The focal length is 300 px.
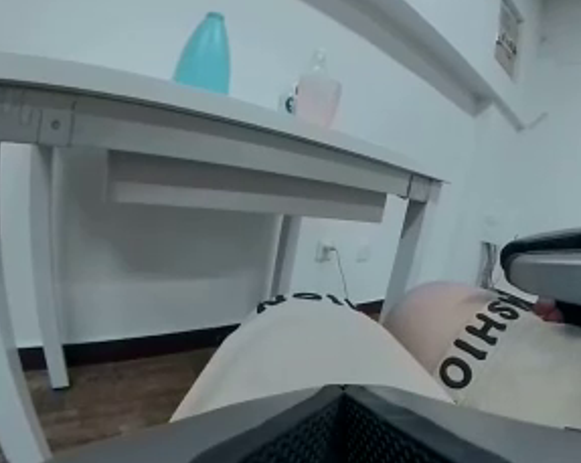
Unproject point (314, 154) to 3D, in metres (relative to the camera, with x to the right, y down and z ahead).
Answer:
(0.033, -0.109, 0.424)

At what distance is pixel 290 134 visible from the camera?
373 millimetres

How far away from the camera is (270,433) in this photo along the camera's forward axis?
0.242 feet

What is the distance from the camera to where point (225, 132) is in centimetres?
34.9

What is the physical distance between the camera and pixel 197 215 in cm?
95.2

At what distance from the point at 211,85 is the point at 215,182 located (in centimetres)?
12.9

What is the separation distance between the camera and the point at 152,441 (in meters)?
0.07

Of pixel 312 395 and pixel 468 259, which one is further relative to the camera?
pixel 468 259

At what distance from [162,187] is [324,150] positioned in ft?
0.73

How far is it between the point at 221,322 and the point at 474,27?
1869mm

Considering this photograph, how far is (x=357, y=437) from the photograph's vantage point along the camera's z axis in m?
0.09

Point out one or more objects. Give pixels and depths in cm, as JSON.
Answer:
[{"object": "white table", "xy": [98, 96], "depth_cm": 26.3}, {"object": "pale pink cup", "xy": [318, 96], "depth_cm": 48.5}, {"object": "teal bottle", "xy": [203, 53], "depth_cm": 38.0}]

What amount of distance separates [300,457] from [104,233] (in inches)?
35.81

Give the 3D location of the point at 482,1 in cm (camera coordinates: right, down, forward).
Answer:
(100.7, -130.9, 125.0)

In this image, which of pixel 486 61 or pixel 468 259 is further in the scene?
pixel 468 259

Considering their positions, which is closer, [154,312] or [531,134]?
[154,312]

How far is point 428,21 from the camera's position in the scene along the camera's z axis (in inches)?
42.67

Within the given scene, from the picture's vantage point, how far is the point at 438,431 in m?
0.07
